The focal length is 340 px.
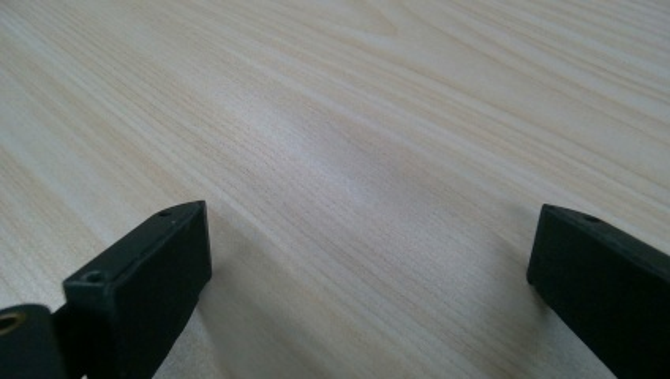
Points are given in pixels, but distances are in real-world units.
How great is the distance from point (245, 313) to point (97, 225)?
0.182 ft

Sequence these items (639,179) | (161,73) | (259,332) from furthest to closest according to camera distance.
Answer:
(161,73), (639,179), (259,332)

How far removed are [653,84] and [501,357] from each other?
12.5cm

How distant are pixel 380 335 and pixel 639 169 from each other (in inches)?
4.11

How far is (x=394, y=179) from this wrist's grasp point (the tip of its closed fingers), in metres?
0.015

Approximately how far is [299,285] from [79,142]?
3.68 inches

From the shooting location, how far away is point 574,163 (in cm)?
11.6

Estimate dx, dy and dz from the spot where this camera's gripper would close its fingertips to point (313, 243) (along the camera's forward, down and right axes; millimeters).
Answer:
(-9, 10, -15)

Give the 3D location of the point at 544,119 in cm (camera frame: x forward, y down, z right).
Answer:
(12.5, -2.6, 7.7)

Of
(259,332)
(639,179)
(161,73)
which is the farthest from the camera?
(161,73)

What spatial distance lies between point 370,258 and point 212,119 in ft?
0.247

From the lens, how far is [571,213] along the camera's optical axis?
0.076m

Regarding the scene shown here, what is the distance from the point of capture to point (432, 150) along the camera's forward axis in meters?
0.119

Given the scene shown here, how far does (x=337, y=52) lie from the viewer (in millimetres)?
141

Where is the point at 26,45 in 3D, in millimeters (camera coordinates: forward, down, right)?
(143, -60, -129)

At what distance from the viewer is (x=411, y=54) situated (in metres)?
0.140

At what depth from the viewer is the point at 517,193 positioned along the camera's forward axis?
0.364 ft

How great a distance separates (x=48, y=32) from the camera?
0.147m

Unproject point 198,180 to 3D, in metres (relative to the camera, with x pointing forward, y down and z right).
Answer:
(0.113, -0.003, -0.045)

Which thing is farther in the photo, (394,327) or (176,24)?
(176,24)

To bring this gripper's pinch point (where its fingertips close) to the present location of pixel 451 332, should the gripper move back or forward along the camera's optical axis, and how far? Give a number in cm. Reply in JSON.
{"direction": "back", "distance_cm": 2.1}

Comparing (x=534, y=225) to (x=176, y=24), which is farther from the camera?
(x=176, y=24)

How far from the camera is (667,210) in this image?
10.8 cm

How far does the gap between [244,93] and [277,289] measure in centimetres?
7.5

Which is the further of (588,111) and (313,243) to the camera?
(588,111)

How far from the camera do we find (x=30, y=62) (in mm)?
138

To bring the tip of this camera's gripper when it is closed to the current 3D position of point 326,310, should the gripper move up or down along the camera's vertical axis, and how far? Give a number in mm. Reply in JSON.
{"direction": "down", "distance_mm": 27}
